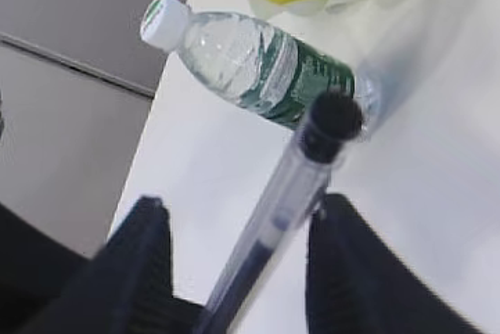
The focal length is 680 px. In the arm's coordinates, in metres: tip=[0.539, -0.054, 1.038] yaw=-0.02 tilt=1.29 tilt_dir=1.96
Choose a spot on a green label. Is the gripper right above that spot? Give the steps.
Green label: pixel (319, 74)
Spot straight below the gripper: right of the picture
Error right in the picture ≈ -0.165 m
Error up in the picture ≈ 0.221 m
Picture right, in the arm's axes = (cos(yaw), sin(yaw)) = (cos(-0.02), sin(-0.02)) = (1.000, -0.020)
Picture up, in the arm's axes = (-sin(yaw), cos(yaw)) = (0.020, 1.000)
Move = error right × picture right + error up × picture up = -0.165 × (1.000, -0.020) + 0.221 × (0.020, 1.000) = (-0.161, 0.224) m
New position = tip + move = (0.539, -0.054) + (-0.161, 0.224) = (0.378, 0.170) m
Distance to move = √((-0.161)² + 0.224²) = 0.276 m
Lined up (within 0.02 m)? 0.276 ≥ 0.02, so no
